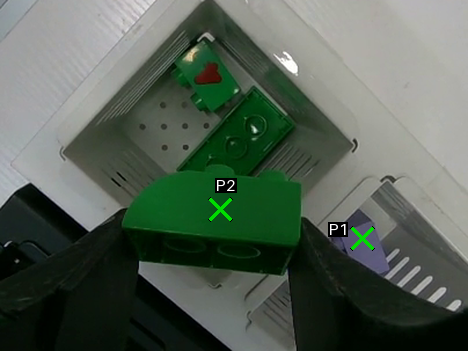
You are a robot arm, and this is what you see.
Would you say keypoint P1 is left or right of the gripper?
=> right
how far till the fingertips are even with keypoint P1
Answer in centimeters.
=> 4.8 centimeters
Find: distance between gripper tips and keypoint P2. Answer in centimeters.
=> 2.6 centimeters
